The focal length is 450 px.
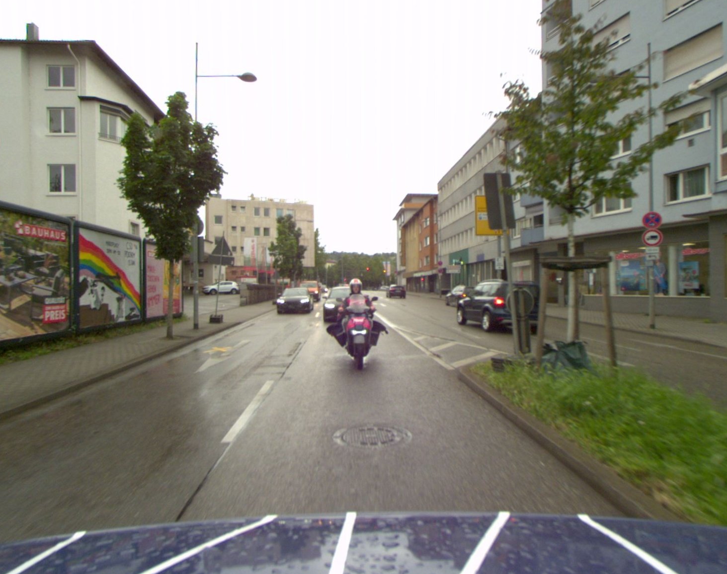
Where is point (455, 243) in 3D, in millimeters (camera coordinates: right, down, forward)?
(10364, -4902, 51657)

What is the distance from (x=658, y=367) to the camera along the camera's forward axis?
9429mm

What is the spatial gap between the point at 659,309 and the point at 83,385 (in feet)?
73.9

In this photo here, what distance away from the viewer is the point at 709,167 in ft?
62.2

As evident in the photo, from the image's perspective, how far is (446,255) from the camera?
182ft

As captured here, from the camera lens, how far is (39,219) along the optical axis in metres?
9.60

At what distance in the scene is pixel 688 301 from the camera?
19715 millimetres

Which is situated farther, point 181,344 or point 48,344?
point 181,344

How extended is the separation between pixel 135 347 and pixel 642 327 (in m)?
17.3

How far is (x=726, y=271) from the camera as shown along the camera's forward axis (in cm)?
1677

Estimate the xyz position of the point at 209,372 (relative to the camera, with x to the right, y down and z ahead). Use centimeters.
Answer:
(-307, 170, 887)

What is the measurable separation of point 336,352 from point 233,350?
289 centimetres

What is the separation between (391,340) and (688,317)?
14551 millimetres

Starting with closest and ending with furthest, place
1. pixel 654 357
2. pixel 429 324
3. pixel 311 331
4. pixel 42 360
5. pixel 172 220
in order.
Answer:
pixel 42 360, pixel 654 357, pixel 172 220, pixel 311 331, pixel 429 324

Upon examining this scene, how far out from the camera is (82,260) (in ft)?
36.6

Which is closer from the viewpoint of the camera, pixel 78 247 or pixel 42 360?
pixel 42 360

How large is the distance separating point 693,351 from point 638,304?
10.8 m

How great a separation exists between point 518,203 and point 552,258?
91.6 feet

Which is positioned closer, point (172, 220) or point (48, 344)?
point (48, 344)

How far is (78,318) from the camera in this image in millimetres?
11067

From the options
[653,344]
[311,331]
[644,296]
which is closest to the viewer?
[653,344]

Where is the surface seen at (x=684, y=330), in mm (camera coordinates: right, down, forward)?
(11134, 1519, 16103)

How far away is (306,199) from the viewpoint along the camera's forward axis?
78.3m
